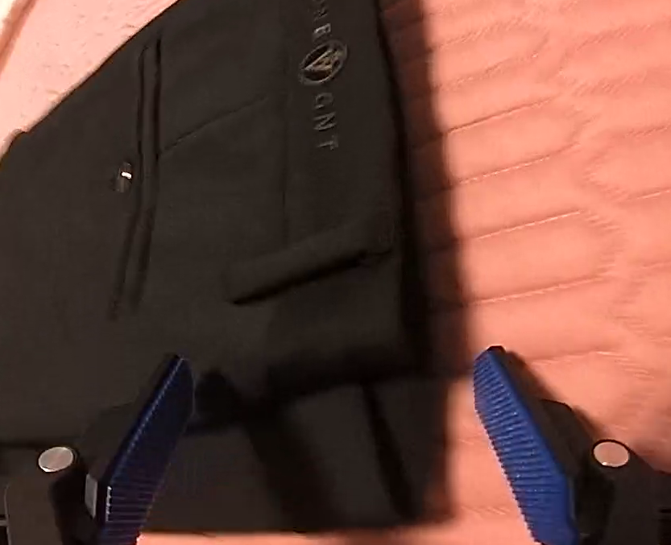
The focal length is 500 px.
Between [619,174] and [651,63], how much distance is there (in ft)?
0.151

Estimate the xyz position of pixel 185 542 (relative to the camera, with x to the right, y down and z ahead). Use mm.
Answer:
(-61, 115, 179)

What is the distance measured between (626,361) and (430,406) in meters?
0.059

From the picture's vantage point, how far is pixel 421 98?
18.3 centimetres

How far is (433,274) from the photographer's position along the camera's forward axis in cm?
16.1

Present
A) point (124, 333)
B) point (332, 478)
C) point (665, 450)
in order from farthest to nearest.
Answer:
1. point (124, 333)
2. point (332, 478)
3. point (665, 450)

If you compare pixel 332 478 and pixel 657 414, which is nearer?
pixel 657 414

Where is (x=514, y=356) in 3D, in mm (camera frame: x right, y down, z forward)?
(53, 26, 140)

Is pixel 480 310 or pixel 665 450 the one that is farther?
pixel 480 310

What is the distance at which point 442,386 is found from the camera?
14.8 centimetres

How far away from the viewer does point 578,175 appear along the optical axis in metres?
0.143

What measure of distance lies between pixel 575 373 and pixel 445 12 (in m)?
0.155

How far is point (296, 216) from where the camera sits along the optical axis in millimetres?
154

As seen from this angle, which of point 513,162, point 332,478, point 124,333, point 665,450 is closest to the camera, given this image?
point 665,450

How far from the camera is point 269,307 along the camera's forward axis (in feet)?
0.493

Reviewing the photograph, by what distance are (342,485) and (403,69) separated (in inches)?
6.26

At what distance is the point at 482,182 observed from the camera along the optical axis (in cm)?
16.1

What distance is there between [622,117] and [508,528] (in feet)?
0.435

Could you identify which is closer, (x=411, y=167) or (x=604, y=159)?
(x=604, y=159)

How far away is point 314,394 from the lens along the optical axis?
0.145 m

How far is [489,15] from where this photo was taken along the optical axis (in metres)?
0.177

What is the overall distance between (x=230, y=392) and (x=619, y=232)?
0.426 feet

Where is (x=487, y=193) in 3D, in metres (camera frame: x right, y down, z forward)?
(0.051, -0.026, 0.159)
